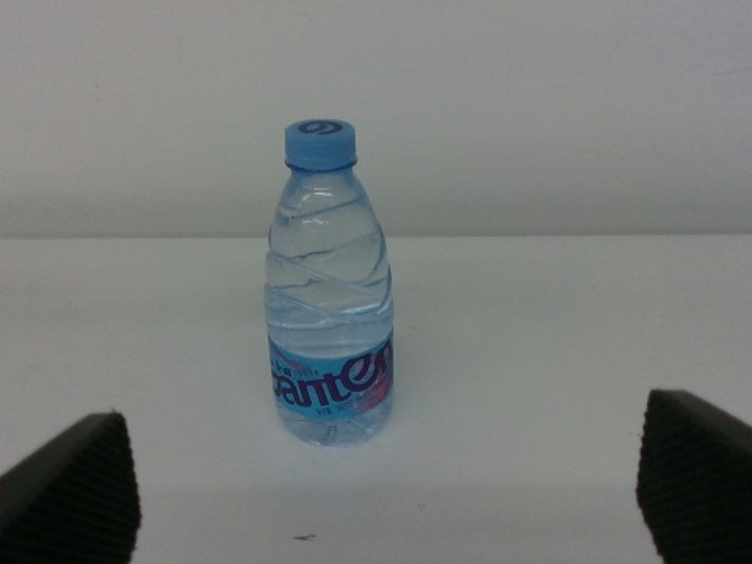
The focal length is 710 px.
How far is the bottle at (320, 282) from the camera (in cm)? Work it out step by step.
True size ≈ 5.8 cm
Opposite edges: (267, 282), (390, 282)
Apparent size = 390 - 267 = 123 px
Distance = focal length * true size / apparent size = 710 * 5.8 / 123 = 33.5 cm
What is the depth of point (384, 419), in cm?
37.5
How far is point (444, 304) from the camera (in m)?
0.492
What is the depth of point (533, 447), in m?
0.370
